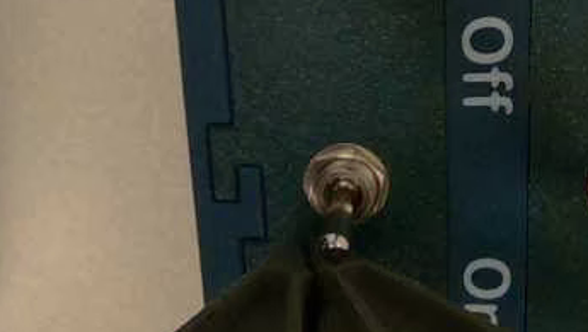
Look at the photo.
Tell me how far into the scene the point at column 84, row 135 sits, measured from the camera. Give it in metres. 0.252
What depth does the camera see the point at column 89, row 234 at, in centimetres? 26.3
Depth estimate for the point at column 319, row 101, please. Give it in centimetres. 14.9
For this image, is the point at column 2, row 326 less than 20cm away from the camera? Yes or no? no
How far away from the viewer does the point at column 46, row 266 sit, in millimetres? 270
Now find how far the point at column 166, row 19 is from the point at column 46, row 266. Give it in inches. 4.2
